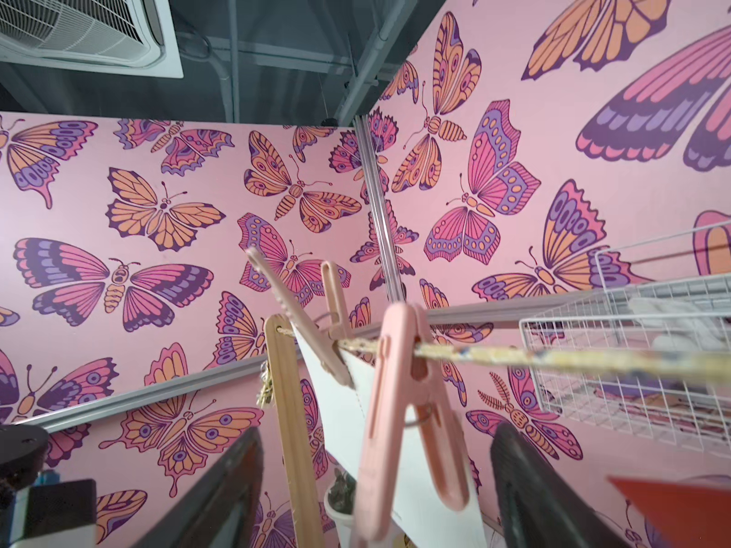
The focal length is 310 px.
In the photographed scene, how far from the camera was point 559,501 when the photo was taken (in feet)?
0.212

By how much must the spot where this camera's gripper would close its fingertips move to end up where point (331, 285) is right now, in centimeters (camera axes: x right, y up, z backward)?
(-2.2, 4.4, -6.5)

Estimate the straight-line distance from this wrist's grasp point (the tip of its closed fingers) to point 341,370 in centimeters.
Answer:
5.8

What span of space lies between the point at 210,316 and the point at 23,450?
481 millimetres

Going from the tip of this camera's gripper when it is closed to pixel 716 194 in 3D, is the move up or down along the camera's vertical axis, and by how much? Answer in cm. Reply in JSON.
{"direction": "up", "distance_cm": 12.2}

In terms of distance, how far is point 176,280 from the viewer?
0.662 metres

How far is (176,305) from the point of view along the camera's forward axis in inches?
25.78

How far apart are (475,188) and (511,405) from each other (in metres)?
0.379

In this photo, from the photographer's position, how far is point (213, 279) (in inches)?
27.13

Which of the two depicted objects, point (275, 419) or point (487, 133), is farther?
point (275, 419)

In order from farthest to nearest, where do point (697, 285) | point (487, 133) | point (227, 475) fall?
point (487, 133) > point (697, 285) > point (227, 475)

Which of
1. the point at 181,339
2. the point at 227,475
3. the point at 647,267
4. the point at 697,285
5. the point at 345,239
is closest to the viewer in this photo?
the point at 227,475

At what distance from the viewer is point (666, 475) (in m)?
0.361

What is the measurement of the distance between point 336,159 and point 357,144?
0.084 m

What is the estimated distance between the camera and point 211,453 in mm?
637

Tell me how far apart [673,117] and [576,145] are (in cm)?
9.8

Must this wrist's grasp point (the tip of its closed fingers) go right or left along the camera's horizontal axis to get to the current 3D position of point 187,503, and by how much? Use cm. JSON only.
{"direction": "left", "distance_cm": 4.2}

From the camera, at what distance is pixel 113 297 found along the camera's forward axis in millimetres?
618

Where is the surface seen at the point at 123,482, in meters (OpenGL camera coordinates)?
(-0.436, -0.351, -0.578)

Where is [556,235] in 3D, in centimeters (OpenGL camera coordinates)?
(27.9, 5.3, -43.9)

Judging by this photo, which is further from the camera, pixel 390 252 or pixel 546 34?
pixel 390 252

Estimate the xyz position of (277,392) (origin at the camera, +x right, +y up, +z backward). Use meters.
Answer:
(-0.090, -0.113, -0.321)

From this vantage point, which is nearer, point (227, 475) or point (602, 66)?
point (227, 475)

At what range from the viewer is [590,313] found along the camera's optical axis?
0.378 metres

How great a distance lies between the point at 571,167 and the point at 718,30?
0.533 ft

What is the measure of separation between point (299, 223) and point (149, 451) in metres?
0.525

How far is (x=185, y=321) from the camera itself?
656 mm
